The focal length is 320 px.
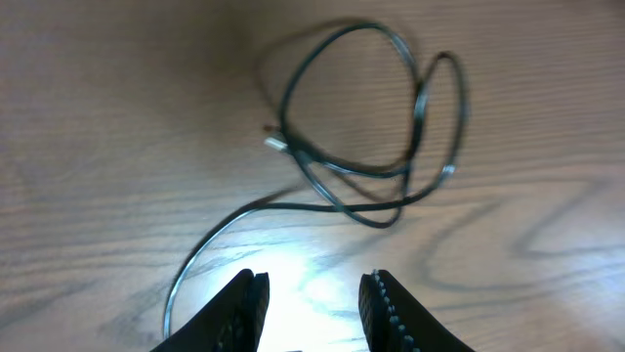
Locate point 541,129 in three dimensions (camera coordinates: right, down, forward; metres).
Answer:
(0.189, -0.039, 0.262)

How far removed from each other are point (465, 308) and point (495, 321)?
0.034 metres

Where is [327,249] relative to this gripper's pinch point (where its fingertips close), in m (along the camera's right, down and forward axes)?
(0.010, 0.019, 0.134)

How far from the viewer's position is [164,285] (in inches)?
8.12

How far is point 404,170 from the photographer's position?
23.8cm

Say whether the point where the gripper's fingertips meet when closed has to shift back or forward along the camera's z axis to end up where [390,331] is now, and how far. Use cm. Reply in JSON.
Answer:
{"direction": "back", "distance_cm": 2.3}

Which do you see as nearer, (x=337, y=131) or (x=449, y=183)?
(x=337, y=131)

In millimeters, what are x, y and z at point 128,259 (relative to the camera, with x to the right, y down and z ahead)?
(-119, 53, 200)

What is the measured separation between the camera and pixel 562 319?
284 mm

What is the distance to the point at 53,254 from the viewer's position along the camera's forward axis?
0.191m

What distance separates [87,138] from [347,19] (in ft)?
0.602

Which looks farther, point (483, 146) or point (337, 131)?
point (483, 146)

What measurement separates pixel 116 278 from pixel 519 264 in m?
0.308

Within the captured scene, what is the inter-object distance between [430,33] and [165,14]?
7.16 inches

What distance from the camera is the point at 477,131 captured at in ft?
0.816

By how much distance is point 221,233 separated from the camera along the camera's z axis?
8.33 inches

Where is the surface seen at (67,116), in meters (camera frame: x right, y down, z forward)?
(-0.147, -0.035, 0.186)

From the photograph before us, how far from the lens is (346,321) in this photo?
237 millimetres

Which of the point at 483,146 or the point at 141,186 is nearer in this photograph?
the point at 141,186

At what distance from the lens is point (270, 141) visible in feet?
0.701

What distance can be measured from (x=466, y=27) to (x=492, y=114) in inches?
2.76

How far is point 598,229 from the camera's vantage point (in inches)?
11.20

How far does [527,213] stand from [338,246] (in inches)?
6.61

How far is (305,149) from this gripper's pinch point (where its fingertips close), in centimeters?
13.5

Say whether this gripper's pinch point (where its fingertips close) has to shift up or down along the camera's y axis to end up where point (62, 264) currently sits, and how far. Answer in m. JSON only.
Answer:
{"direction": "down", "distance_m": 0.020}
